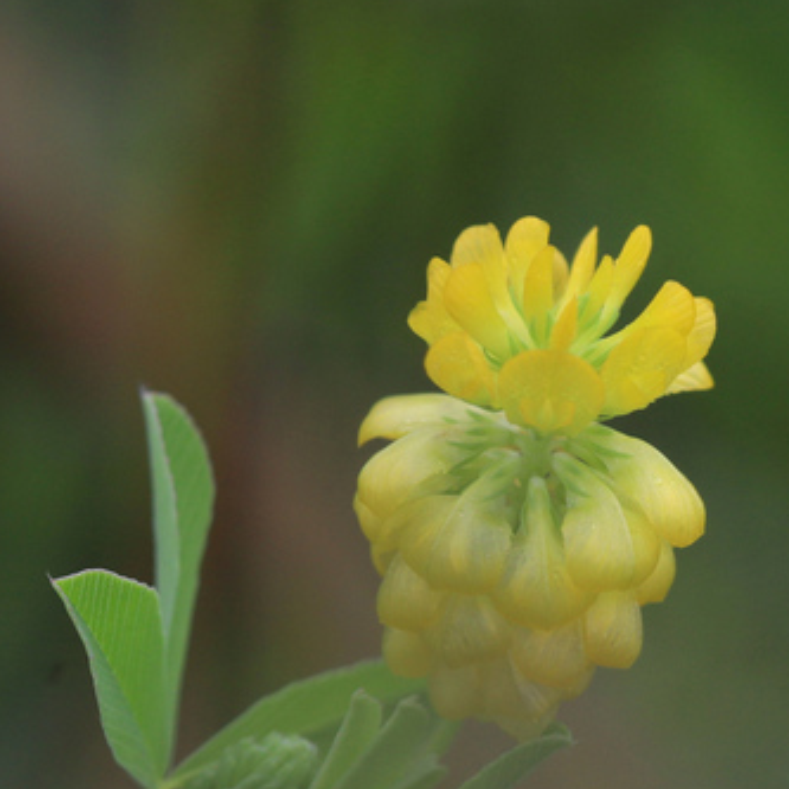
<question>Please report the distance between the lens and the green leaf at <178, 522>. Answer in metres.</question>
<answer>0.081 metres.</answer>
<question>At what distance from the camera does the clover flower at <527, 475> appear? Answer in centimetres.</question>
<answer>The clover flower at <527, 475> sits about 7.3 centimetres away.</answer>
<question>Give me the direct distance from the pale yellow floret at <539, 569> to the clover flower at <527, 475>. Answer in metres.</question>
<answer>Around 0.005 metres, point to point.</answer>
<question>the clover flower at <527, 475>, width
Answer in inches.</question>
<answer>I'd estimate 0.4 inches.</answer>
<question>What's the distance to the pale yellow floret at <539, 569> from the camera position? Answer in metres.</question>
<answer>The camera is 0.069 metres from the pale yellow floret at <539, 569>.</answer>
